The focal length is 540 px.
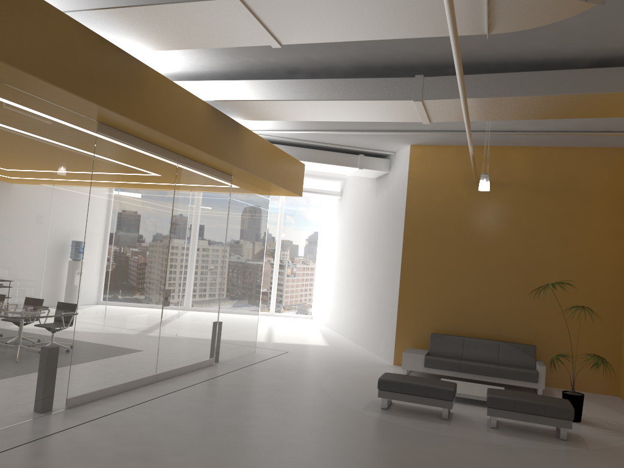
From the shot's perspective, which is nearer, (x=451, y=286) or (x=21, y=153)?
(x=21, y=153)

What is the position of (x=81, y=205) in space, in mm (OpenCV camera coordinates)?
(-2592, -326, 6088)

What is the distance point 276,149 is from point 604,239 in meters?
6.23

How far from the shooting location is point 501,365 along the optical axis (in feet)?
30.8

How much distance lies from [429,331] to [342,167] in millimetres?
4089

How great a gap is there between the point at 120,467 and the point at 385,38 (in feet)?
15.0

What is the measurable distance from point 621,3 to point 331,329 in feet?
40.3

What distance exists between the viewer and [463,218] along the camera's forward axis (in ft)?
35.1

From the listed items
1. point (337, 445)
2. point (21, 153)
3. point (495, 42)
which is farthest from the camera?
point (495, 42)

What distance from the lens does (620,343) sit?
966cm

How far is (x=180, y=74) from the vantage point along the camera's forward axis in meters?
8.02

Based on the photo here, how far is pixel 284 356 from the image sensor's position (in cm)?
1078

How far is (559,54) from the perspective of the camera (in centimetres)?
620

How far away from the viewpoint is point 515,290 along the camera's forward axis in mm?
10283

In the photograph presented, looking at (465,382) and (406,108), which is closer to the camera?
(406,108)

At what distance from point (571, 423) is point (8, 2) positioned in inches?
288

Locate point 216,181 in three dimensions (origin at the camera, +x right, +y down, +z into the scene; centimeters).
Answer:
(-159, -88, 899)

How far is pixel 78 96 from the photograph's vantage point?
17.3ft

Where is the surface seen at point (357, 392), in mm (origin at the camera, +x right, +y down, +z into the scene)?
(687, 2393, 8176)

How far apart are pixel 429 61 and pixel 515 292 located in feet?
17.6

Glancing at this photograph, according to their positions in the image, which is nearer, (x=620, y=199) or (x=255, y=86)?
(x=255, y=86)

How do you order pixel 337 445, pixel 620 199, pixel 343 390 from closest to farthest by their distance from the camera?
pixel 337 445
pixel 343 390
pixel 620 199

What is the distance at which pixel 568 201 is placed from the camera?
1012 centimetres
